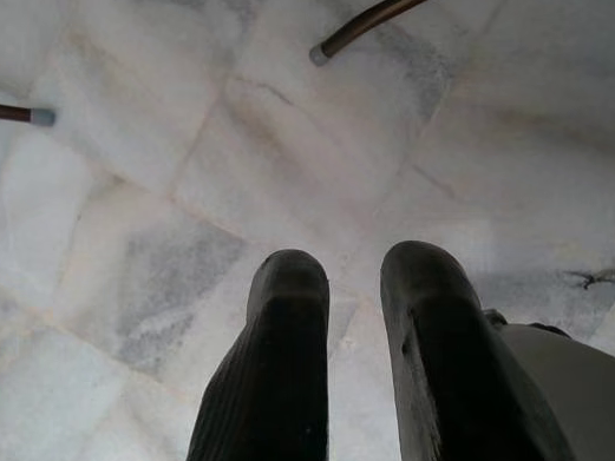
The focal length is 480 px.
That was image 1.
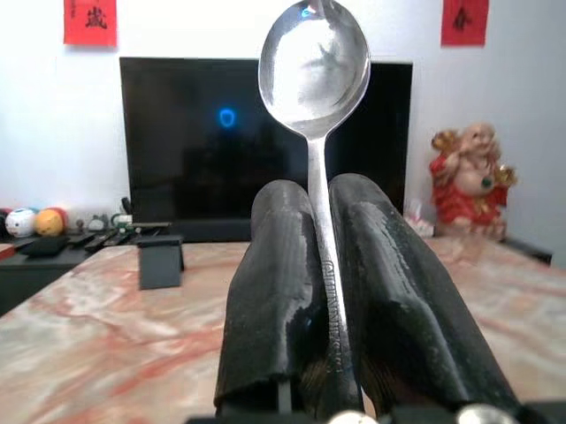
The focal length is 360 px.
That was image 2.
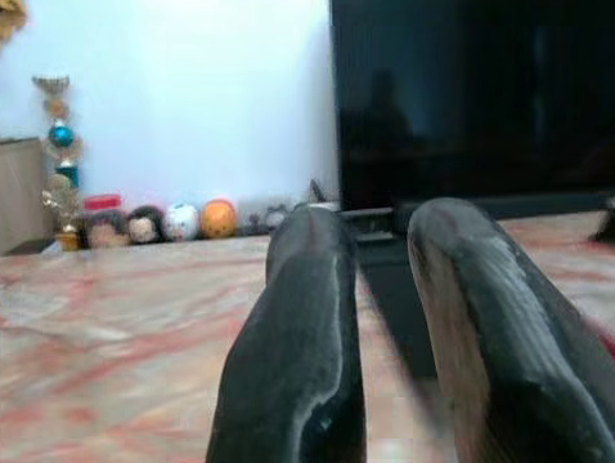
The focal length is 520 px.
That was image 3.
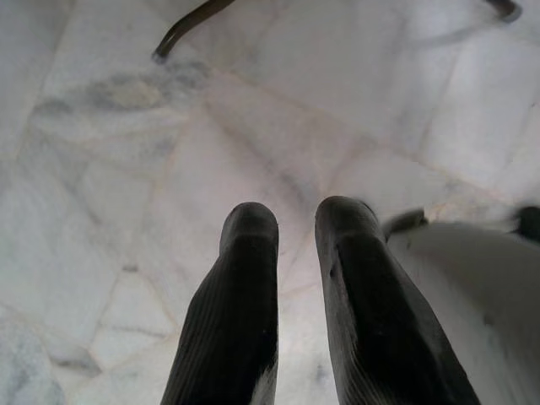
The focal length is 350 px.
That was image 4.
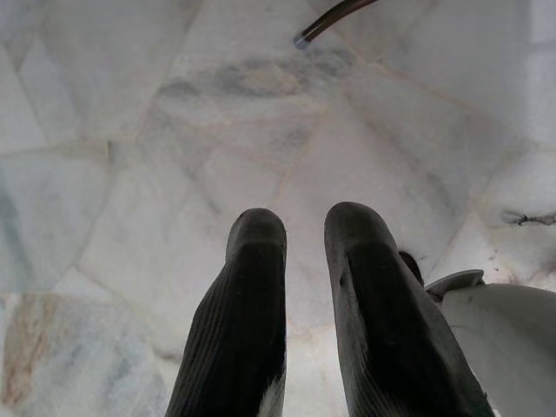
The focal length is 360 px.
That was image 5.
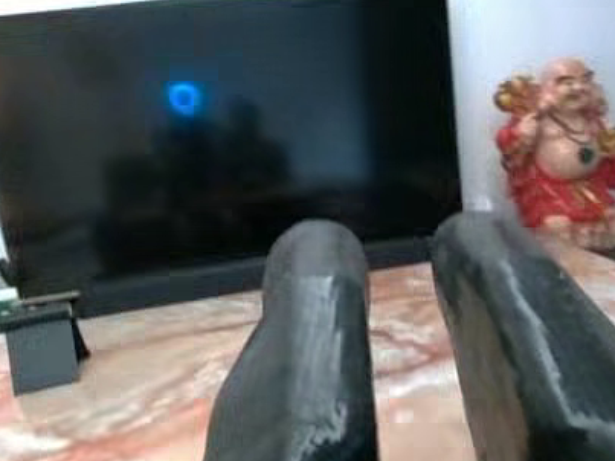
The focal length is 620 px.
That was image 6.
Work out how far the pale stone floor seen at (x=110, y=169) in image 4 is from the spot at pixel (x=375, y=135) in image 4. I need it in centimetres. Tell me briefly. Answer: Roughly 51.1 cm in a straight line.
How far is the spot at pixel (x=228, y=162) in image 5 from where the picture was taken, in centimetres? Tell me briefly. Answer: Approximately 67.2 cm.
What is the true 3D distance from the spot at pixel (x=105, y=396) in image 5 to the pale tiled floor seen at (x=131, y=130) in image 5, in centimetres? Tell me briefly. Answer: Roughly 55.0 cm.
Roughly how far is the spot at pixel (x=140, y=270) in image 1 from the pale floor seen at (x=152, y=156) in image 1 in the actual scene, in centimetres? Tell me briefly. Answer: 16.6 cm
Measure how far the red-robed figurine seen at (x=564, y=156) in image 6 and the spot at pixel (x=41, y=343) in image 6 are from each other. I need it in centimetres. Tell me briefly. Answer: Straight line: 117.1 cm.
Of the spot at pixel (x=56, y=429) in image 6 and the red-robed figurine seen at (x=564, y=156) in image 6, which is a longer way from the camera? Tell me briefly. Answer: The red-robed figurine seen at (x=564, y=156) in image 6, I'd say.
